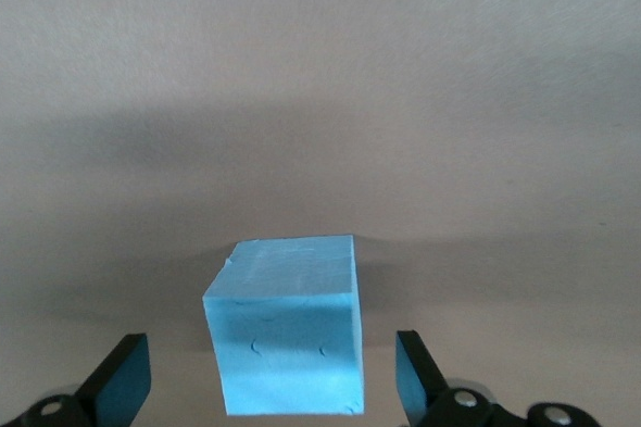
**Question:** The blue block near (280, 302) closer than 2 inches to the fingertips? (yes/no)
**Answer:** Yes

